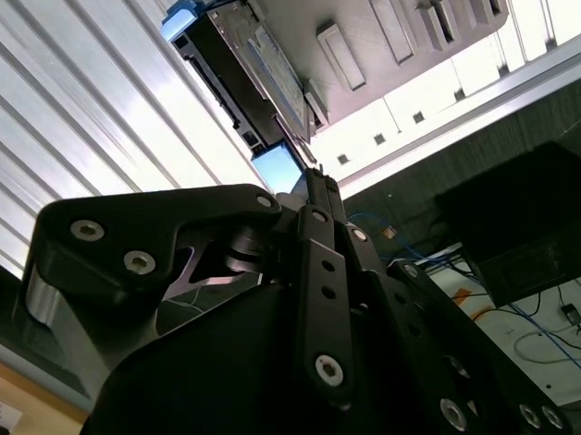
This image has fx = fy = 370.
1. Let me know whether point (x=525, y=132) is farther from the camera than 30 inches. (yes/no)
Yes
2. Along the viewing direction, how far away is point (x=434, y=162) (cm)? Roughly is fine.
123 centimetres
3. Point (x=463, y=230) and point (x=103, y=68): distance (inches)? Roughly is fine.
44 inches
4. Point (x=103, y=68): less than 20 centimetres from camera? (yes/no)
No
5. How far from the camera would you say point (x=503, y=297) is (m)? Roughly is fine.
1.09 metres
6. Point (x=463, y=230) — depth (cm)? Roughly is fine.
115 centimetres
